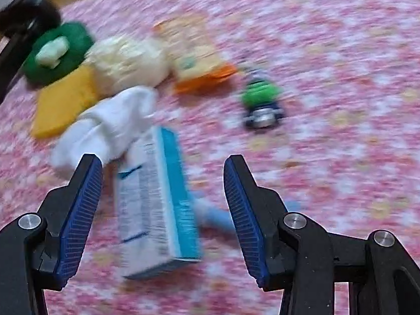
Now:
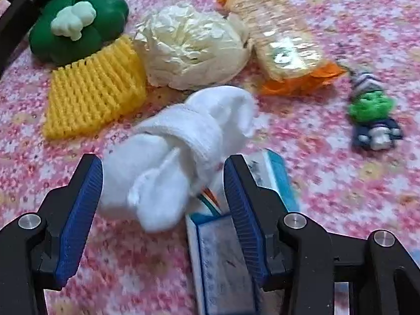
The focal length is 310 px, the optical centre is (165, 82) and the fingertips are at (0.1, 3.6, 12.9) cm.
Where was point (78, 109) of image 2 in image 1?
[55, 116]
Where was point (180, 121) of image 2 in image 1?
[101, 108]
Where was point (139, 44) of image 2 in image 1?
[89, 65]
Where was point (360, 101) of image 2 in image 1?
[246, 91]
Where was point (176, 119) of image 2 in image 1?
[99, 107]
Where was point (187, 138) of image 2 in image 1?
[104, 119]
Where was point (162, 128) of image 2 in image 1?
[90, 114]
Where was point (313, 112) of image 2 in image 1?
[215, 103]
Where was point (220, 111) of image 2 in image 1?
[128, 101]
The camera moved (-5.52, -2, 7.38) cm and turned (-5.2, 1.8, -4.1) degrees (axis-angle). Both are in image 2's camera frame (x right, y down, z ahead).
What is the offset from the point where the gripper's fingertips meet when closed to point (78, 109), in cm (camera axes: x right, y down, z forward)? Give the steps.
Match in image 1: (55, 116)
Lens distortion: too large to triangulate
Depth by eye ≈ 20.2 cm
Right of the camera ≈ -5.9 cm
Down from the camera ≈ 1.9 cm
Offset = (right, down, depth) - fingertips = (-5.9, 1.9, 20.2) - (0.1, 3.6, 12.9) = (-6.0, -1.7, 7.3) cm
Between the fingers? no
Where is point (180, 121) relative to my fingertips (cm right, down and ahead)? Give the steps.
Match in image 1: (101, 108)
Lens distortion: small
Without the rotation = (101, 108) rotated by (5.2, -1.8, 4.1) degrees = (90, 75)
Shift in x = 90 - 180 = -90 px
Pixels from centre = 90 - 165 = -75 px
Depth = (focal length × move right - pixels from centre × move ahead) / shift = (310 × (-5.52) - (-75) × 7.38) / (-90) = (-1711.2 - (-553.5)) / (-90) = -1157.7 / (-90) = 12.9 cm
Right of the camera = (x - centre x) × depth / focal length = (180 - 165) × 12.9 / 310 = 0.6 cm
Down from the camera = (y - centre y) × depth / focal length = (121 - 82) × 12.9 / 310 = 1.6 cm
Offset = (right, down, depth) - fingertips = (0.6, 1.6, 12.9) - (0.1, 3.6, 12.9) = (0.5, -2.0, 0.0) cm
Between the fingers? no
